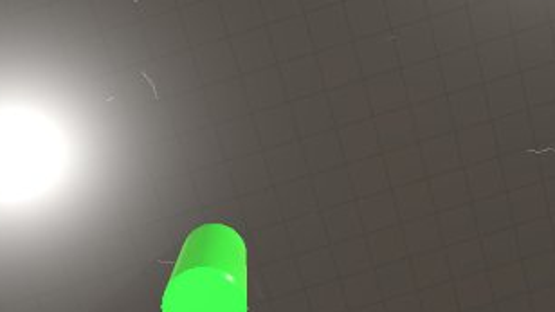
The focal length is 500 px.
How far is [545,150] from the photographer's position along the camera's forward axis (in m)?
0.263

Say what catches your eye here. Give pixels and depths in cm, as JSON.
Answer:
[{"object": "cylinder", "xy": [208, 287], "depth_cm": 18.8}]

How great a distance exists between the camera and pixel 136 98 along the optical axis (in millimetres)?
246

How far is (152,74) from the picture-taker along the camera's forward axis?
24.5cm

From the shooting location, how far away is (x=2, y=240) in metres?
0.249

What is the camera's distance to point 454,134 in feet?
0.850

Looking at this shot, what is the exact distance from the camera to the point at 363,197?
0.260m

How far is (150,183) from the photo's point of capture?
251 millimetres

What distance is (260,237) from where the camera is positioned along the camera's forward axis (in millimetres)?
258
